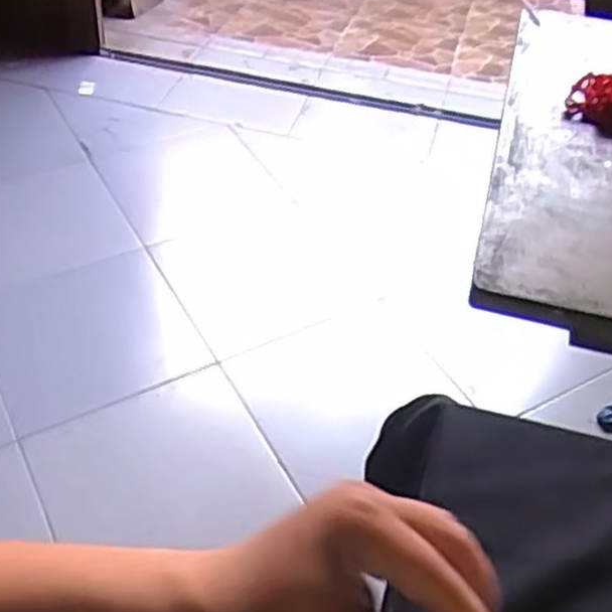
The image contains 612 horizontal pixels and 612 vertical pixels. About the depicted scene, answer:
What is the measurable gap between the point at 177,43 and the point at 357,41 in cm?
58.7

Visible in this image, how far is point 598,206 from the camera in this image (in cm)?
50.8

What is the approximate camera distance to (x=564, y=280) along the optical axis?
45.6 centimetres

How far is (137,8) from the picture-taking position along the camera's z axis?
8.363 ft

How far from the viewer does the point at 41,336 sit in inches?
65.81

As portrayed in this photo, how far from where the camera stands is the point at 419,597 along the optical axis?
258 millimetres

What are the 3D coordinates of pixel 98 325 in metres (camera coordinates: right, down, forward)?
(-0.442, 0.041, 1.684)

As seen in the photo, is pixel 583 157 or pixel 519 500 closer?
pixel 519 500

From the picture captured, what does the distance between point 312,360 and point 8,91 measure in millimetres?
1248

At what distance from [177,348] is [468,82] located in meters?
1.288

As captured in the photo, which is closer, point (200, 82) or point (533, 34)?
point (533, 34)

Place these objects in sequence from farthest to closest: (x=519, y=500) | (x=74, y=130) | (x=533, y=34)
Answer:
1. (x=74, y=130)
2. (x=533, y=34)
3. (x=519, y=500)

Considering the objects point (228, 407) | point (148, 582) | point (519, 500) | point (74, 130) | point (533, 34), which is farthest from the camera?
point (74, 130)

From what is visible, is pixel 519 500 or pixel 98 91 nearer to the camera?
pixel 519 500

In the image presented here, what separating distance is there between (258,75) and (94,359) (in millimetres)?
1156

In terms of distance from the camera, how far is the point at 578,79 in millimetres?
613

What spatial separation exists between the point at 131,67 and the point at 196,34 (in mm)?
341

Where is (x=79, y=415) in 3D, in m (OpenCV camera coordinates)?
(-0.439, 0.210, 1.540)

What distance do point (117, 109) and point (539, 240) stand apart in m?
1.914

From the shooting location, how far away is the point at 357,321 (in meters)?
1.760

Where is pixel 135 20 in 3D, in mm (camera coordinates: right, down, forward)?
(-561, -941, 2560)

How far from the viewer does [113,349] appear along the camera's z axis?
5.353 ft

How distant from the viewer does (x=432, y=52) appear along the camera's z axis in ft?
8.146
